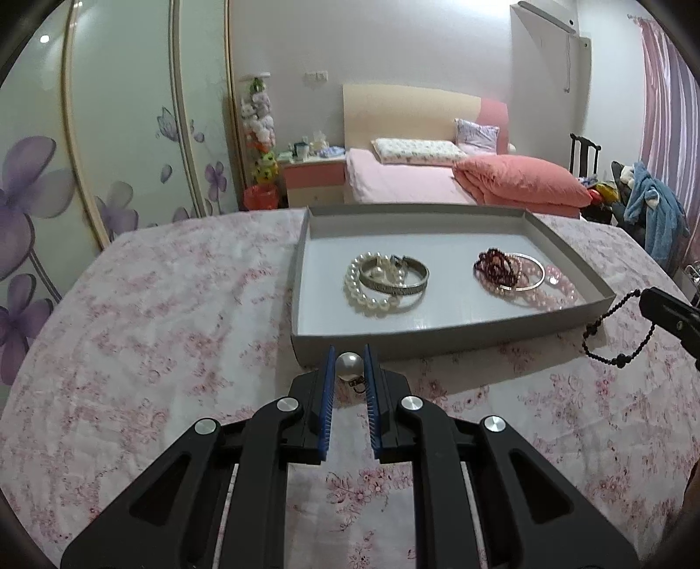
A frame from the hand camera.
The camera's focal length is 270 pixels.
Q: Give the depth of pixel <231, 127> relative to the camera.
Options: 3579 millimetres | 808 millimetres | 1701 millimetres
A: 1701 millimetres
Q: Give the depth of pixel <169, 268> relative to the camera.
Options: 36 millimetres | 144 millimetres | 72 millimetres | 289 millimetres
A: 289 millimetres
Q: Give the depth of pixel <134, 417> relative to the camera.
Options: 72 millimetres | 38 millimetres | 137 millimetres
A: 137 millimetres
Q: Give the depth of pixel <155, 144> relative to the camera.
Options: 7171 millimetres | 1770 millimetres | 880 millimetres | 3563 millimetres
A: 880 millimetres
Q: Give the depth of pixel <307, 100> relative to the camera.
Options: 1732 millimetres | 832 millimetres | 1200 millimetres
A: 1732 millimetres
